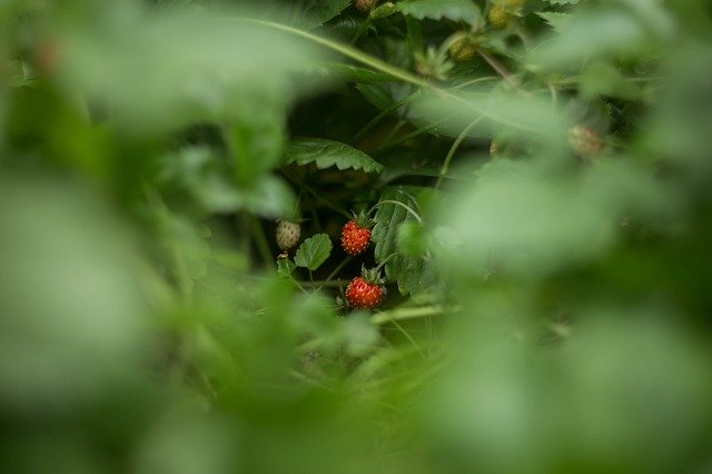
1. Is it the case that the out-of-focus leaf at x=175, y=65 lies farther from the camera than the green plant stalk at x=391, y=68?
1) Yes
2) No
2
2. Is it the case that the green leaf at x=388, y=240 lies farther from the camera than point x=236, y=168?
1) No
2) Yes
2
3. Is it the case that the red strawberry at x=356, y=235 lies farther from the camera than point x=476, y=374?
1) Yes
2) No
1
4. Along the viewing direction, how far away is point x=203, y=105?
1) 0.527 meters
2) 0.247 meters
2
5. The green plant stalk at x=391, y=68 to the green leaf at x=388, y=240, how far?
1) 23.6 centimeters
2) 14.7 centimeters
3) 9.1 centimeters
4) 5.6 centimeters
3
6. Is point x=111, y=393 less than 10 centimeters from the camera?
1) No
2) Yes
1
